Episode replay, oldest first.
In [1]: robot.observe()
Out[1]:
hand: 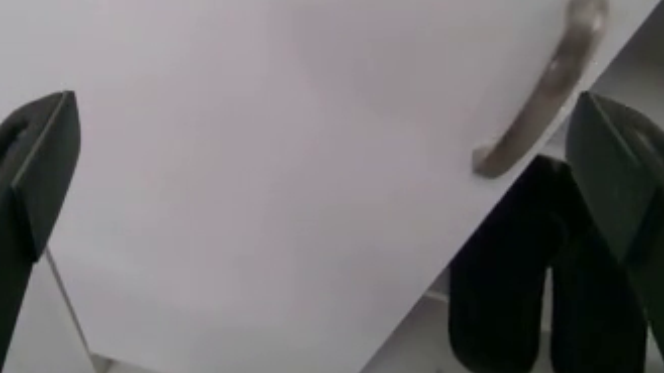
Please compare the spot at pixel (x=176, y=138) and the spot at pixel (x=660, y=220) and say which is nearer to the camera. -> spot at pixel (x=660, y=220)
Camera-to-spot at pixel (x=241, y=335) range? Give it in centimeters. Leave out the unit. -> 63.3
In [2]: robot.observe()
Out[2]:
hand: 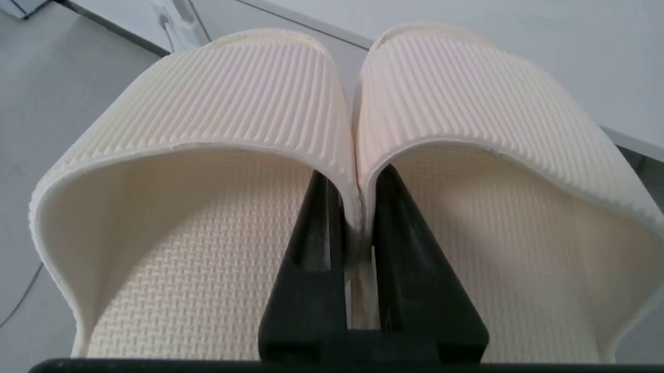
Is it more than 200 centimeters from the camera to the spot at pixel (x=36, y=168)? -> no
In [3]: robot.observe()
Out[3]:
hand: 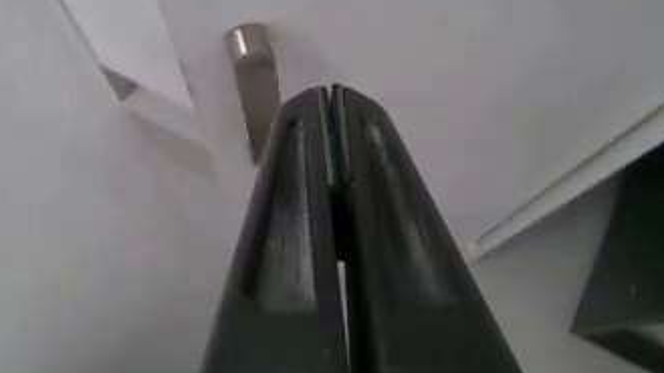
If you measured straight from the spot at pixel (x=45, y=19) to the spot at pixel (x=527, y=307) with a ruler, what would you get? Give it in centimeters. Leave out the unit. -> 83.9
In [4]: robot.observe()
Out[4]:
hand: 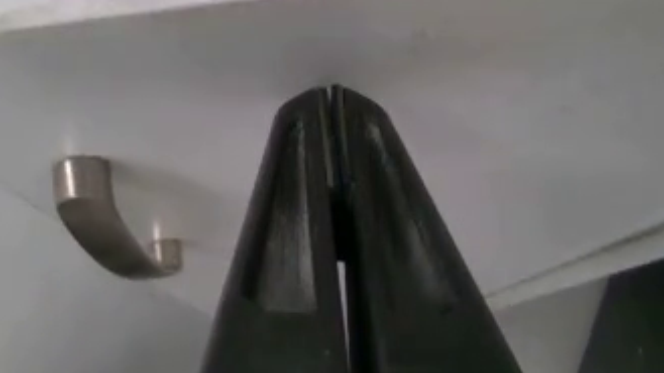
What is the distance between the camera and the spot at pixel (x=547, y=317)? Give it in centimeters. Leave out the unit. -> 91.8
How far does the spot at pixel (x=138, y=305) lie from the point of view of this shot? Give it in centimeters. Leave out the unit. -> 86.0
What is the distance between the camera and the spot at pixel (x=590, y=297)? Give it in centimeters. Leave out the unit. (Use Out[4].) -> 92.1
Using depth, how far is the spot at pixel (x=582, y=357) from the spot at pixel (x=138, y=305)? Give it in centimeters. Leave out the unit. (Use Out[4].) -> 58.3
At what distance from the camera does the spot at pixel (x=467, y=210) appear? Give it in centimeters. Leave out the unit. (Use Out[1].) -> 36.8
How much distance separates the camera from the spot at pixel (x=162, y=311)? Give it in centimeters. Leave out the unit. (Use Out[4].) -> 86.1
